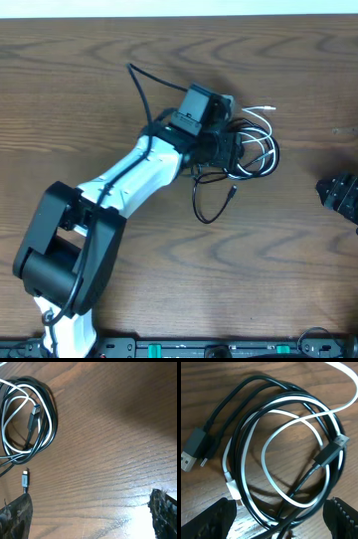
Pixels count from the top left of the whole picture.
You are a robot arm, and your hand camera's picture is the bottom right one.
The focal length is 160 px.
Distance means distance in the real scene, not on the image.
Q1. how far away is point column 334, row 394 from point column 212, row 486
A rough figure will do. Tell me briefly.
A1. Close to 160 millimetres.

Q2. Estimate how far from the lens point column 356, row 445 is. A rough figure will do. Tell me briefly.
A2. Approximately 187 millimetres.

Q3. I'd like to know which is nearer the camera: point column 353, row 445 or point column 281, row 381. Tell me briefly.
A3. It looks like point column 281, row 381 is nearer.

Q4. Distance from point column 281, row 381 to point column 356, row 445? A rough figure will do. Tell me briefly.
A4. Straight line: 117 millimetres.

